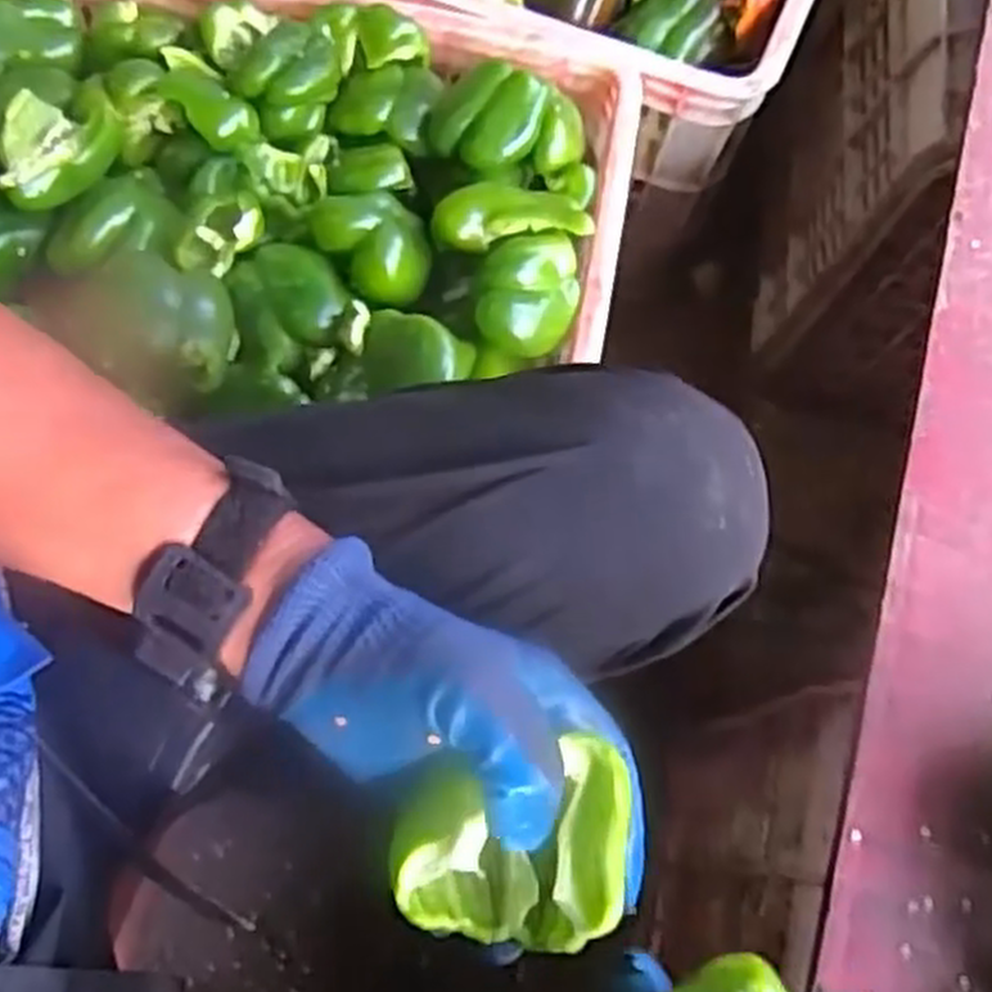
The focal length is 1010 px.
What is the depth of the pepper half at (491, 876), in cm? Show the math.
Edges: (390, 842), (641, 842)
True size ≈ 8.7 cm
Size in pixels = 641 − 390 = 251 px
Distance from the camera = focal length × true size ÷ size in pixels = 1010 × 8.7 ÷ 251 = 35.0 cm
